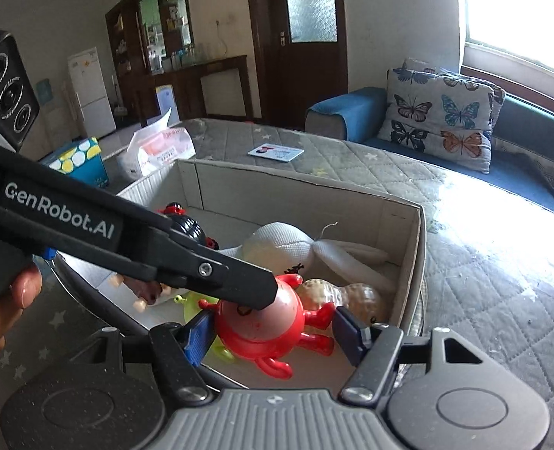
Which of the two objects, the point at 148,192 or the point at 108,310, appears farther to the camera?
the point at 148,192

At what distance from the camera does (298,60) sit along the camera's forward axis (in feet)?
6.904

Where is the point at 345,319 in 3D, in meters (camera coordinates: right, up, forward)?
(0.030, -0.041, 0.116)

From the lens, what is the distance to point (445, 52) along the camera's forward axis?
125.0 cm

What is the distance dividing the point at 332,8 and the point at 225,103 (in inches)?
54.97

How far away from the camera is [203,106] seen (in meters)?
2.848

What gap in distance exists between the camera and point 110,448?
3.1 centimetres

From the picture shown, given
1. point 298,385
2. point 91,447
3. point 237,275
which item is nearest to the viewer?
point 91,447

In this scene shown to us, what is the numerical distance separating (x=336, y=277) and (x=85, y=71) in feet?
14.860

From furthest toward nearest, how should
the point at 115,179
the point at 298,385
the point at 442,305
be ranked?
the point at 115,179 > the point at 442,305 > the point at 298,385

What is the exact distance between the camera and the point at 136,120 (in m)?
3.600

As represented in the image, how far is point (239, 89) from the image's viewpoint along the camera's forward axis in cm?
242.2

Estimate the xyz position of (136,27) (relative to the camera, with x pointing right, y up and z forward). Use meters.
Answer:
(-2.092, 3.035, 3.077)

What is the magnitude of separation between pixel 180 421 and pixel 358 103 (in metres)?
1.417

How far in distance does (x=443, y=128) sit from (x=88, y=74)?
14.253 feet

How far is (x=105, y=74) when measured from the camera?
136.14 inches

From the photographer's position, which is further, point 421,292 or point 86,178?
point 86,178

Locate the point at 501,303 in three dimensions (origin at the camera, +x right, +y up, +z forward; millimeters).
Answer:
(213, -69, 195)

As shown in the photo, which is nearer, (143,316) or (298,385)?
(298,385)

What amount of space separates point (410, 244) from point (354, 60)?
1903 millimetres

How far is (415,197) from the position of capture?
13.41 inches

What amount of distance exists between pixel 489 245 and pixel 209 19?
292.2 cm

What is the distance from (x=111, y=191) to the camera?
44.6cm
